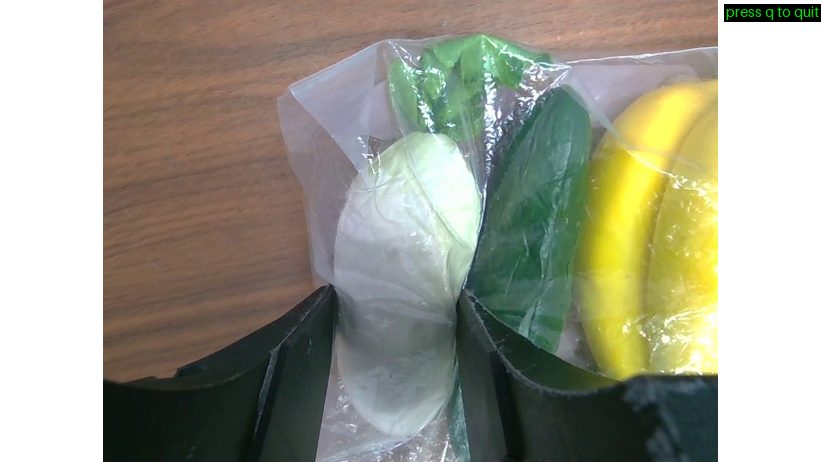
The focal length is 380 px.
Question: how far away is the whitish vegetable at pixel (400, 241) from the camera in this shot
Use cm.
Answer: About 12.5 cm.

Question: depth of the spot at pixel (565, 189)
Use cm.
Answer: Estimated at 14.0 cm.

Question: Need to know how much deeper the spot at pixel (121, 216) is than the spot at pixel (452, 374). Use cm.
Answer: About 2.6 cm further away.

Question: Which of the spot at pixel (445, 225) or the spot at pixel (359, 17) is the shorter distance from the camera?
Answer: The spot at pixel (445, 225) is nearer the lens.

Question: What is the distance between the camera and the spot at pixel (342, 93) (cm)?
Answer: That's 15.7 cm.

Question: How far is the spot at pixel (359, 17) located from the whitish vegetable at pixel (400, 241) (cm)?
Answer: 9.4 cm or so.

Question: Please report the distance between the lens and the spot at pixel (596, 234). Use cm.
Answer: Maybe 14.2 cm.

